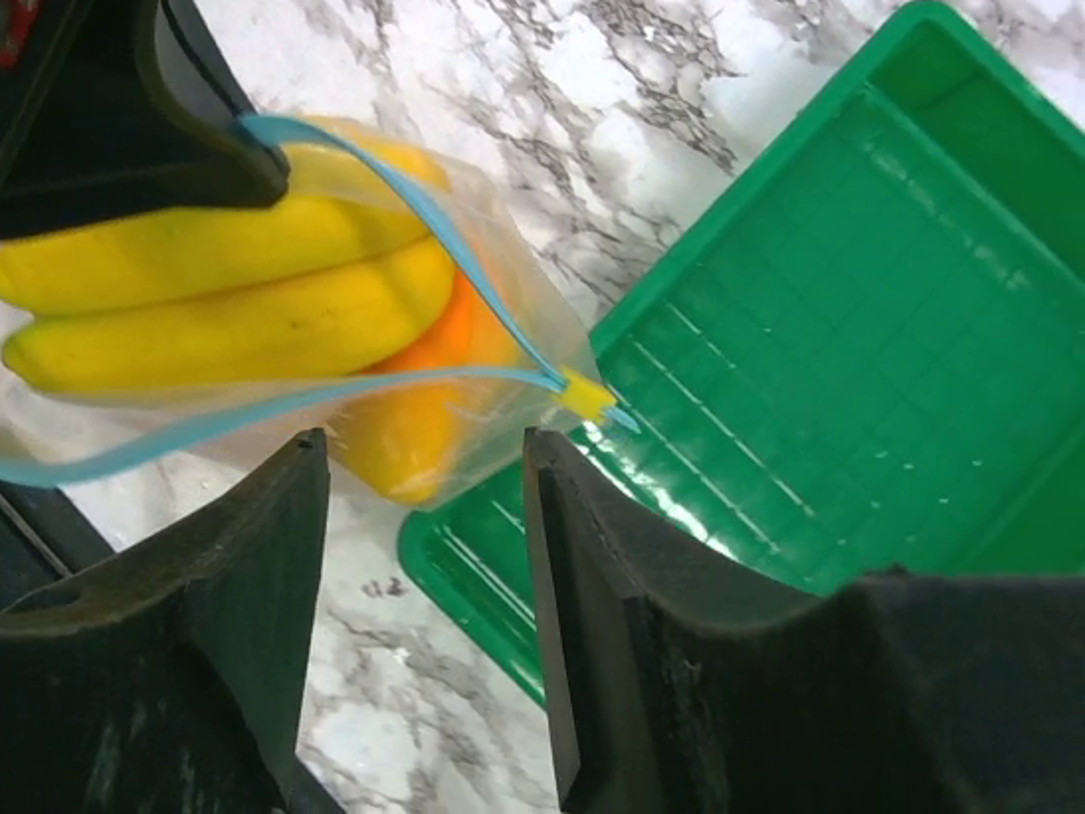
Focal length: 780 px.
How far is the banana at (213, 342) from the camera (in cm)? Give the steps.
Real size ~ 13.7 cm
Edges: (27, 382), (449, 292)
Size in the image = sqrt((449 - 27)**2 + (382 - 292)**2) = 431 px
Distance = focal length * real size / size in the image = 780 * 13.7 / 431 = 24.8 cm
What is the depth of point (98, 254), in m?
0.228
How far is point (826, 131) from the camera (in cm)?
42.4
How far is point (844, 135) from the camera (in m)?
0.425
